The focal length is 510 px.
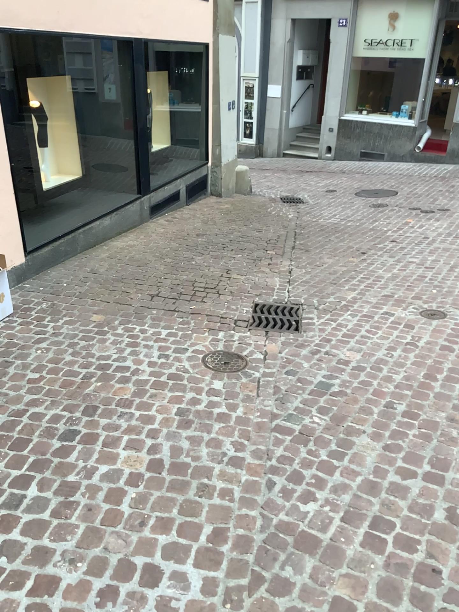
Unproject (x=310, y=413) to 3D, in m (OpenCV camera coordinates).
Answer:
(0.43, 0.59, 2.62)

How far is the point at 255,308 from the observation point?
389 centimetres

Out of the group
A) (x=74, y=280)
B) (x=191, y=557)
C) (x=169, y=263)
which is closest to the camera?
(x=191, y=557)

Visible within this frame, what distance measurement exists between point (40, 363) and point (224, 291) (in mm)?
1651

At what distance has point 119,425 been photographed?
8.17 feet

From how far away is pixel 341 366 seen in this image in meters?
3.07

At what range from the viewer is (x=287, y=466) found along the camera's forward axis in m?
2.26

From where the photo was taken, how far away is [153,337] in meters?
3.38

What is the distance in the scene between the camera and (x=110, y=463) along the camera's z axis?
224 centimetres

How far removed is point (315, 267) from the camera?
4.75m

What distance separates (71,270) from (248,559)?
3199 millimetres

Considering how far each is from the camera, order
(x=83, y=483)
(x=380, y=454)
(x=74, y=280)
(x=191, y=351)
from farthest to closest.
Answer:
(x=74, y=280), (x=191, y=351), (x=380, y=454), (x=83, y=483)

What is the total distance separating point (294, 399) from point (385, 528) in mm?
921

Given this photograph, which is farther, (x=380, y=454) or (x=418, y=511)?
(x=380, y=454)

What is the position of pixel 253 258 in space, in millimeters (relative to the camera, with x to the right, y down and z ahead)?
(240, -398, 4898)

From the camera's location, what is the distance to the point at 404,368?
3.00 meters

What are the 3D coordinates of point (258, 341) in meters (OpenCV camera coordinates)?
(0.20, 0.29, 3.40)

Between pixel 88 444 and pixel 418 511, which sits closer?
pixel 418 511

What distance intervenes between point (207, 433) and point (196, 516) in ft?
1.74

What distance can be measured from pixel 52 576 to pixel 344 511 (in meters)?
1.10

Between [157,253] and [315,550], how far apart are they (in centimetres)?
345

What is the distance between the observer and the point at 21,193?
13.5 feet

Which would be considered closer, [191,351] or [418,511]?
[418,511]
